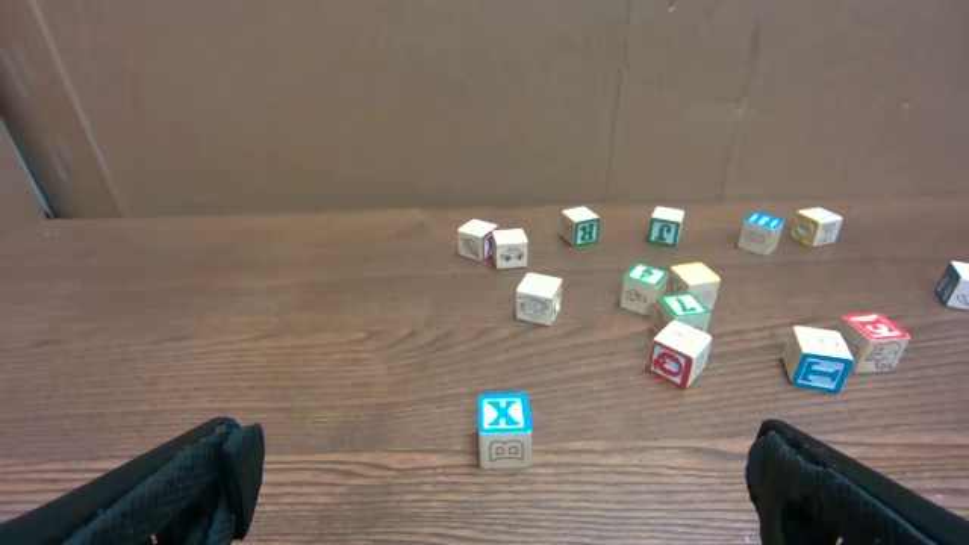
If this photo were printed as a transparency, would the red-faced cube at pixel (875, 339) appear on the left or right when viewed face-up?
right
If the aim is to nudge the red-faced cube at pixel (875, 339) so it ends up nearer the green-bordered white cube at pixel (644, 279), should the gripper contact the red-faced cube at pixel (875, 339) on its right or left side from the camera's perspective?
right
